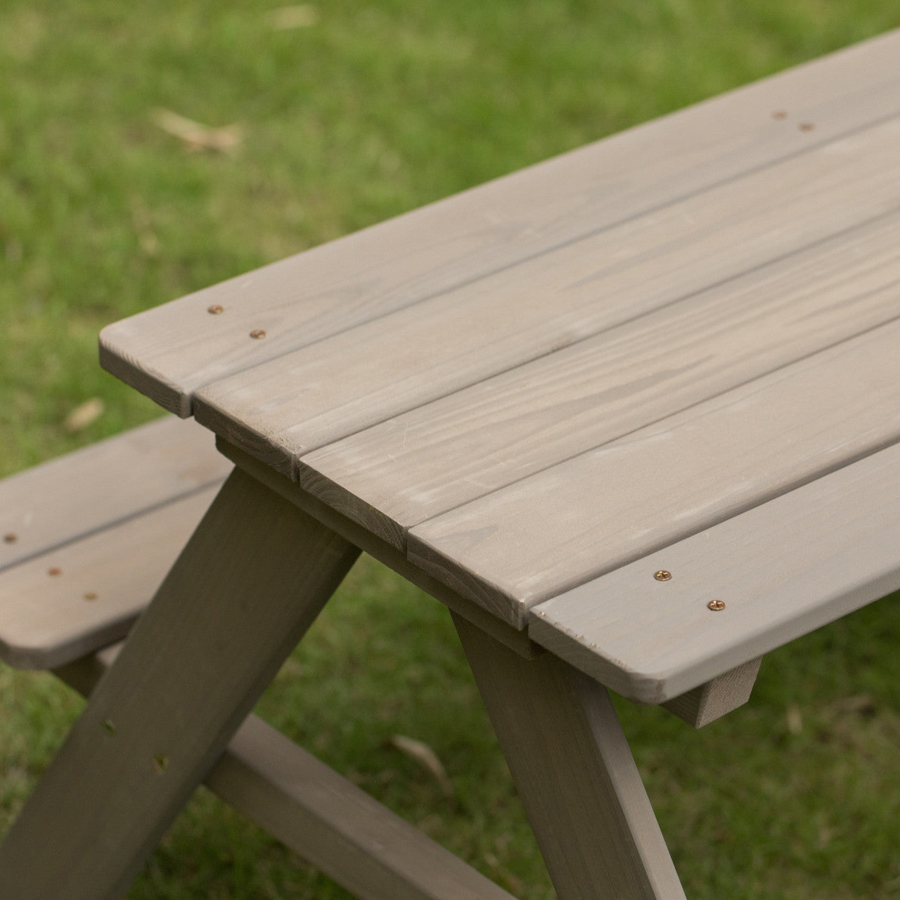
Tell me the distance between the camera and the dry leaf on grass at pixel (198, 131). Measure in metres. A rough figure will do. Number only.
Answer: 1.8
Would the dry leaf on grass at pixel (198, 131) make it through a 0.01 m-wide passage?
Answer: no
